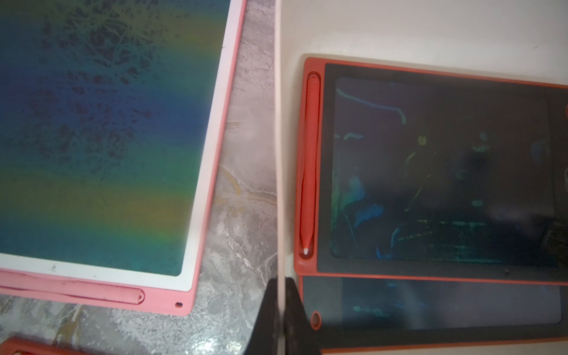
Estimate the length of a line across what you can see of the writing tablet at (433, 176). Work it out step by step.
True size: about 14.5 cm
Endpoints: (430, 279), (437, 72)
Size in the image = sqrt((437 - 430)^2 + (279 - 72)^2) = 207 px
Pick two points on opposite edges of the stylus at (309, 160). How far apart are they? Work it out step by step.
True size: about 11.9 cm
Endpoints: (306, 254), (313, 73)
Size in the image = sqrt((313 - 306)^2 + (254 - 73)^2) = 181 px
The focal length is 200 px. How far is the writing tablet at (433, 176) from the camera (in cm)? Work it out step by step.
Distance = focal length * true size / size in the image = 200 * 14.5 / 207 = 14.0 cm
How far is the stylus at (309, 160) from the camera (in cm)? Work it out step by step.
Distance = focal length * true size / size in the image = 200 * 11.9 / 181 = 13.1 cm
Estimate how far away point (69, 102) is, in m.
0.143
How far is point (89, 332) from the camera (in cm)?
13.7
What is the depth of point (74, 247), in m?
0.136
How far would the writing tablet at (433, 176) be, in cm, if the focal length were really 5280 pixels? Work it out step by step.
Distance = focal length * true size / size in the image = 5280 * 14.5 / 207 = 369.9 cm
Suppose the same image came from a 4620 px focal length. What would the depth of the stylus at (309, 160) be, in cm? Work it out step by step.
Distance = focal length * true size / size in the image = 4620 * 11.9 / 181 = 303.7 cm
